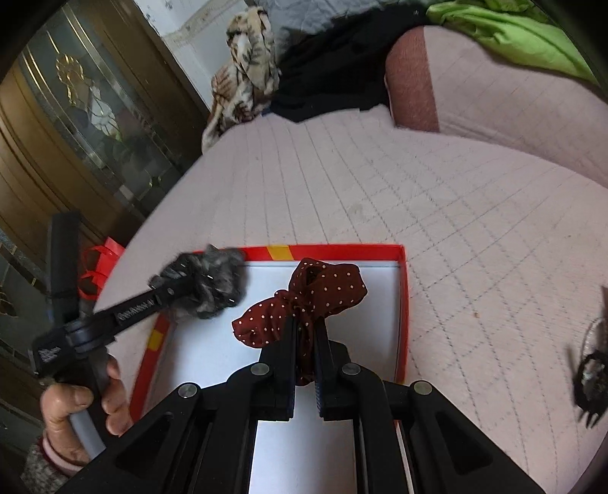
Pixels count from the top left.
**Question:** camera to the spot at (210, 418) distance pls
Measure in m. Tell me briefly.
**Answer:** The camera is separated from the spot at (210, 418) by 0.06 m.

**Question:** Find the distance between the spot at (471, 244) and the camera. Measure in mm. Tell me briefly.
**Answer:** Relative to the camera, the spot at (471, 244) sits at a depth of 188 mm.

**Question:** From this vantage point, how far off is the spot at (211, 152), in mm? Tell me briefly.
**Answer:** The spot at (211, 152) has a depth from the camera of 598 mm.

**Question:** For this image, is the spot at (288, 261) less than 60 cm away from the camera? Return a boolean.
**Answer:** True

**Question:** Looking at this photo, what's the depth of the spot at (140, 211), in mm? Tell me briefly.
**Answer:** The distance between the lens and the spot at (140, 211) is 792 mm.

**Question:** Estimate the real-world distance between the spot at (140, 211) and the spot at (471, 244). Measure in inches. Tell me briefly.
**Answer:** A string stretched from the spot at (140, 211) to the spot at (471, 244) would measure 41 in.

